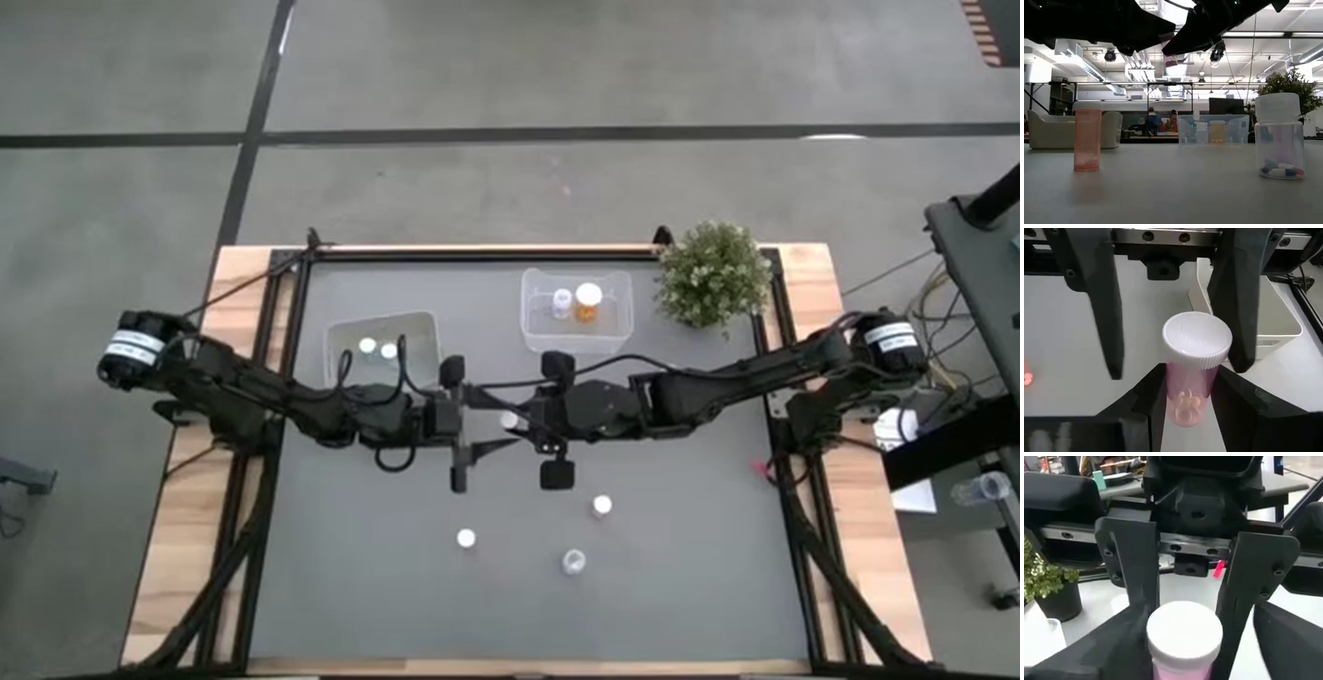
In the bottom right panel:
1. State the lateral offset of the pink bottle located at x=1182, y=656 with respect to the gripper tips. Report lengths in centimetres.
left by 0.9 cm
